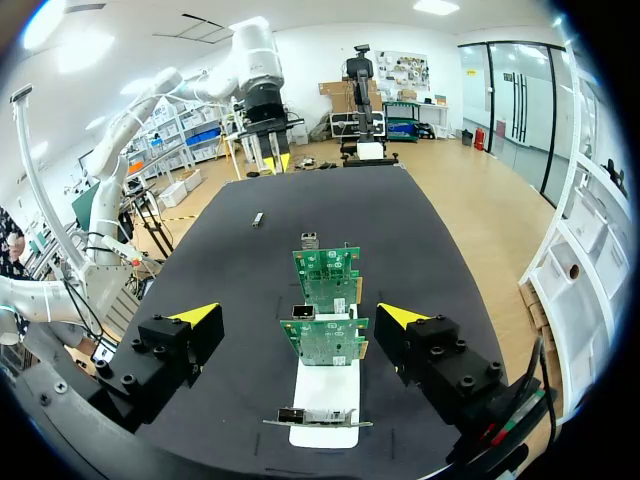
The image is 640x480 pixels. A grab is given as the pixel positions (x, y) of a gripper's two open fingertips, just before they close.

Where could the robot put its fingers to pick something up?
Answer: [[274, 334], [376, 324]]

